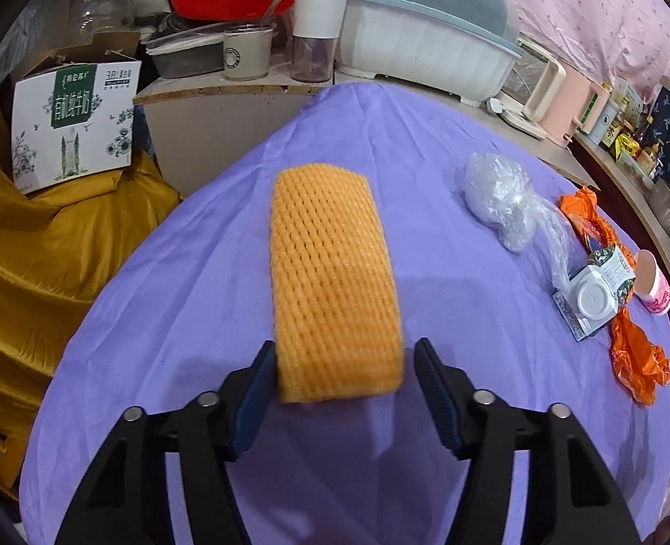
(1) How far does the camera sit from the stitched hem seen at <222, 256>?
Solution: I don't see the stitched hem anywhere in the frame.
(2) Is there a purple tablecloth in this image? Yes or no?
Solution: Yes
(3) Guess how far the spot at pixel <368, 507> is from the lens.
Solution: The distance between the lens and the spot at pixel <368, 507> is 8.8 centimeters.
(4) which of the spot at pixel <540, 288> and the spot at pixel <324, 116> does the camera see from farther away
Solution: When the spot at pixel <540, 288> and the spot at pixel <324, 116> are compared by camera distance, the farther is the spot at pixel <324, 116>.
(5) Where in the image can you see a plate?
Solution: This image doesn't seem to have a plate in it.
